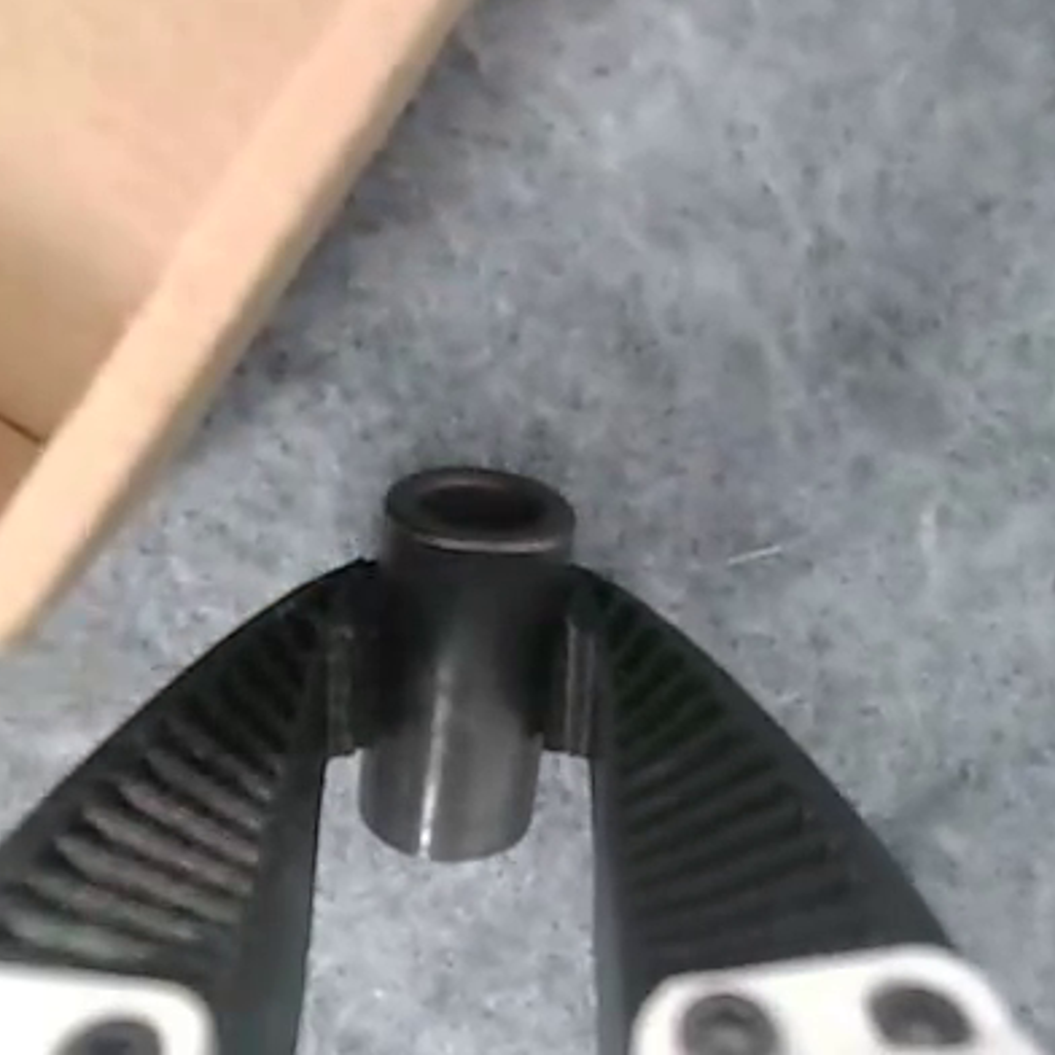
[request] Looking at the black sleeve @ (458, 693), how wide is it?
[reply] 2.0 cm.
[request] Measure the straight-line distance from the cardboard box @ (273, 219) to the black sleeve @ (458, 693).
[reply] 4.9 cm.
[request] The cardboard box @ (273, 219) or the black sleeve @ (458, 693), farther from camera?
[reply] The black sleeve.
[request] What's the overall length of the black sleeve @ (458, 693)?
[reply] 3.7 cm.
